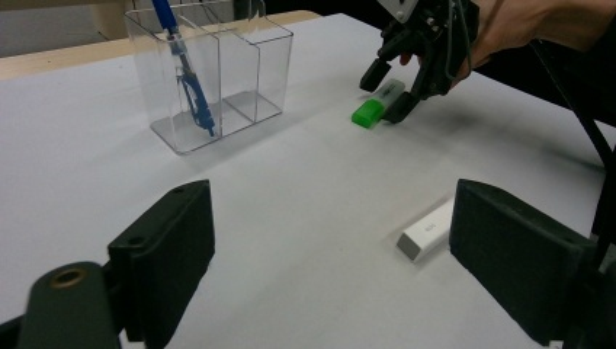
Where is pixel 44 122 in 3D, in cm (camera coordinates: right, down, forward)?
(-23.5, -4.6, 27.9)

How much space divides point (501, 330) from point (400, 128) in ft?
0.732

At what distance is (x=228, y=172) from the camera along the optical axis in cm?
27.1

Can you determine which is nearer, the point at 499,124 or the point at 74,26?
the point at 499,124

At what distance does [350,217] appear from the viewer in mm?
255

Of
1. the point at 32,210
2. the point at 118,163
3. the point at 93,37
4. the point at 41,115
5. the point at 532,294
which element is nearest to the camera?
the point at 532,294

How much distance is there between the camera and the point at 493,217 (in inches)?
3.13

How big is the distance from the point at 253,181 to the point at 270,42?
0.121 meters

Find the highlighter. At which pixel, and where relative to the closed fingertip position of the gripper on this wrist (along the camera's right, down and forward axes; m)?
(377, 103), offset (0.071, -0.090, 0.253)

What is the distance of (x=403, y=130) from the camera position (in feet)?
1.191

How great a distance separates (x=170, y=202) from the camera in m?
0.082

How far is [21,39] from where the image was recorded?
5.431ft

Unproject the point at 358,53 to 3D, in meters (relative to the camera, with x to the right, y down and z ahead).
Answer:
(0.081, -0.197, 0.509)

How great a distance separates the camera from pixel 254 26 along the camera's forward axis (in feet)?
1.002

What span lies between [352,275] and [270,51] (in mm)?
200

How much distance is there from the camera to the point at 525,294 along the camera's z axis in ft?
0.233

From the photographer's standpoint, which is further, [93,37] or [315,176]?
[93,37]
